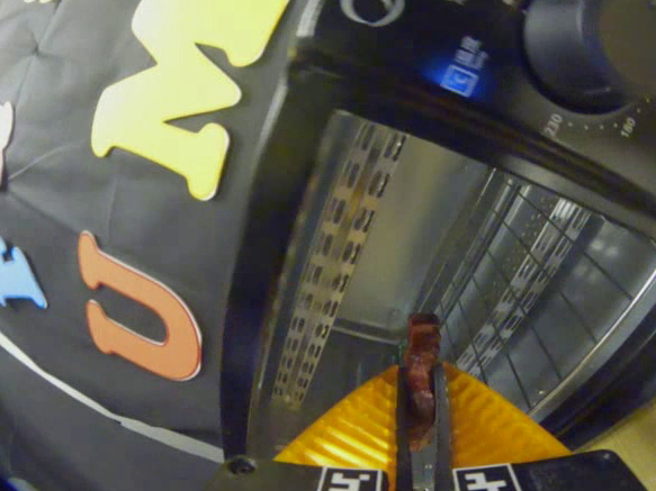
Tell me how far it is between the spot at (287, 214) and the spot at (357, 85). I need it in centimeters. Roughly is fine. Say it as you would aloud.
four centimetres
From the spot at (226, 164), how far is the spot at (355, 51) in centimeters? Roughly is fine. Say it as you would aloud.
forty-five centimetres
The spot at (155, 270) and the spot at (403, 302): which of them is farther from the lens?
the spot at (155, 270)
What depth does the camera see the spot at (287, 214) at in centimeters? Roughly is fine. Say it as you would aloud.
nine centimetres
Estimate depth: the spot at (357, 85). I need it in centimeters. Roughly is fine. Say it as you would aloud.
seven centimetres
